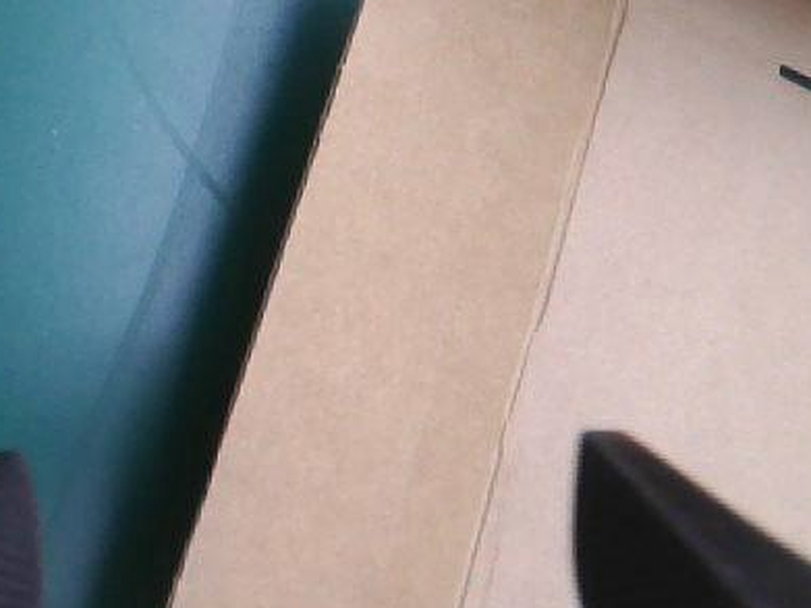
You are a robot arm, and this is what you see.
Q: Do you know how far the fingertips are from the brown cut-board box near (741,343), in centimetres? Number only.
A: 24.3
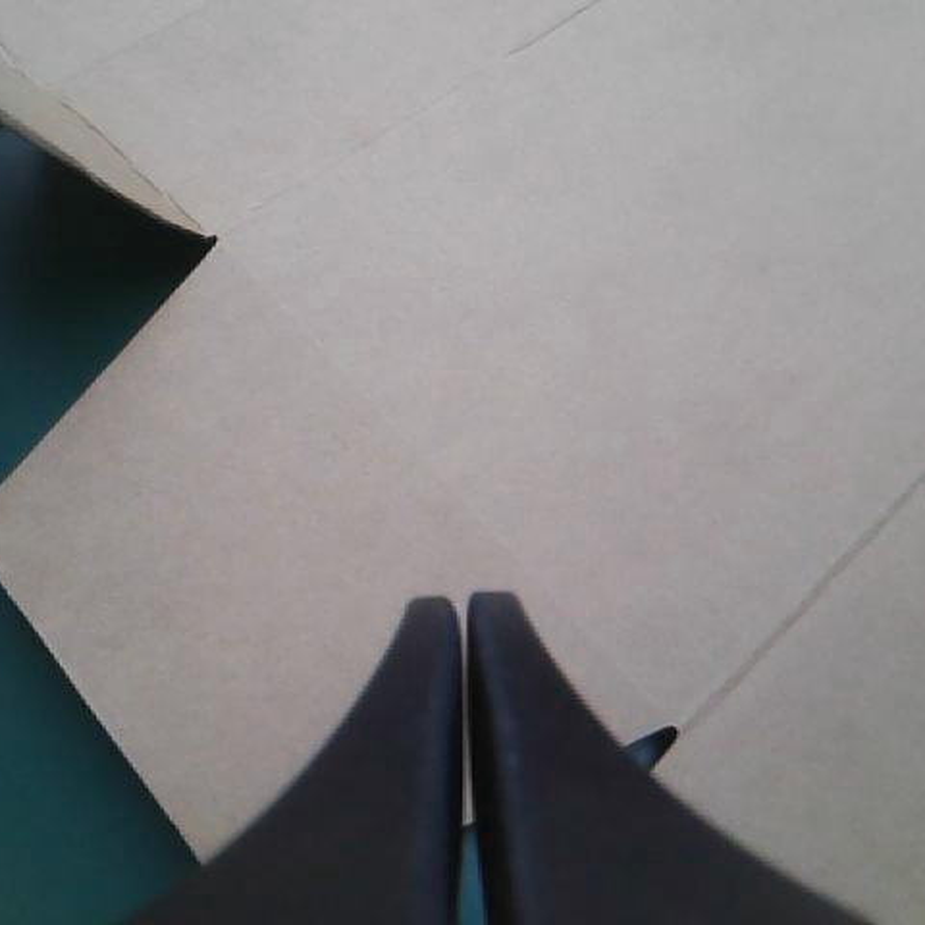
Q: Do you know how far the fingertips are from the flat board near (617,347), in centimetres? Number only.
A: 17.7
